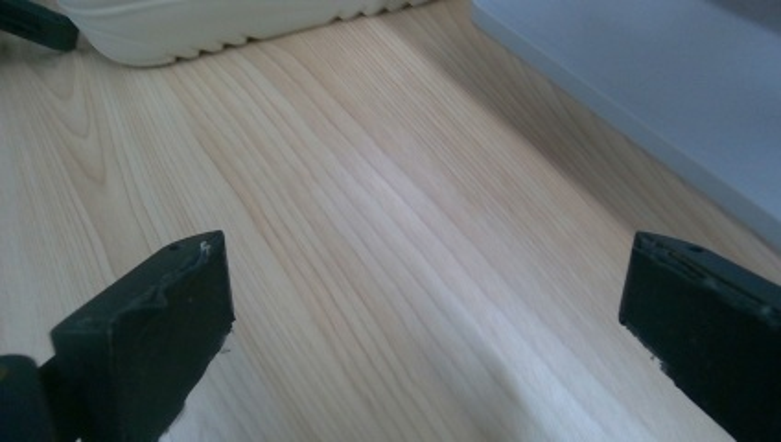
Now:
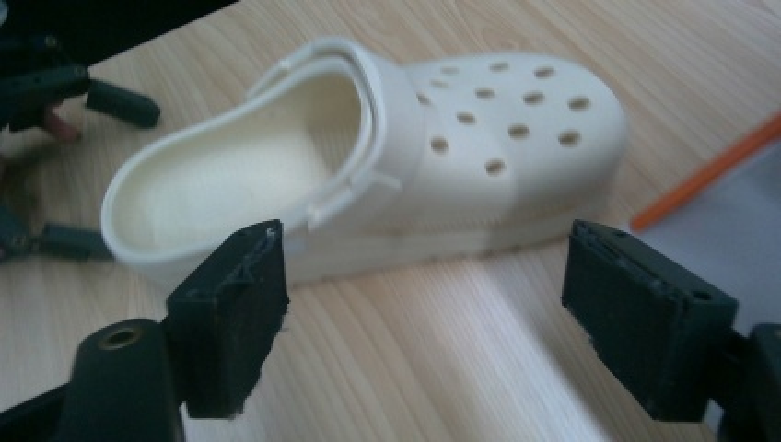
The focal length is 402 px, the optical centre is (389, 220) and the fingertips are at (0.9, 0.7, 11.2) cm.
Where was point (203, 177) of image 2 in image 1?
out of view
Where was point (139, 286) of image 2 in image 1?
[83, 63]
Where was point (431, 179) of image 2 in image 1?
out of view
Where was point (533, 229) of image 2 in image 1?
out of view
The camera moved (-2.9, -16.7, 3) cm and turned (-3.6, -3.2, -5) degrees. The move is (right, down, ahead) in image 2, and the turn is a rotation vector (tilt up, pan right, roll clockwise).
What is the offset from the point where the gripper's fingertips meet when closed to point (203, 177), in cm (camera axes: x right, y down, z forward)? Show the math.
In image 1: out of view, so can't triangulate
Depth by eye ≈ 21.0 cm
Right of the camera = (x - centre x) × depth / focal length = (203 - 389) × 21.0 / 402 = -9.7 cm
Down from the camera = (y - centre y) × depth / focal length = (177 - 220) × 21.0 / 402 = -2.2 cm
From the fingertips = (right, down, depth) - fingertips = (-9.7, -2.2, 21.0) - (0.9, 0.7, 11.2) = (-10.6, -2.9, 9.8) cm
If I closed now, would that point be between the fingertips? no
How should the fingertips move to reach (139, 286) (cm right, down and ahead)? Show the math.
In image 1: (83, 63)
Lens distortion: small
Without the rotation = (83, 63) rotated by (3.6, 3.2, 5) degrees = (125, 15)
Parallax in y = 15 - 286 = -271 px
Pixels from centre = 15 - 220 = -205 px
Depth = (focal length × move down - pixels from centre × move ahead) / parallax = (402 × (-16.7) - (-205) × 3) / (-271) = (-6713.4 - (-615)) / (-271) = -6098.4 / (-271) = 22.5 cm
Right of the camera ≈ -14.2 cm
Down from the camera ≈ 3.7 cm
From the fingertips = (right, down, depth) - fingertips = (-14.2, 3.7, 22.5) - (0.9, 0.7, 11.2) = (-15.1, 3.0, 11.3) cm
If I closed now, would that point be between the fingertips? no
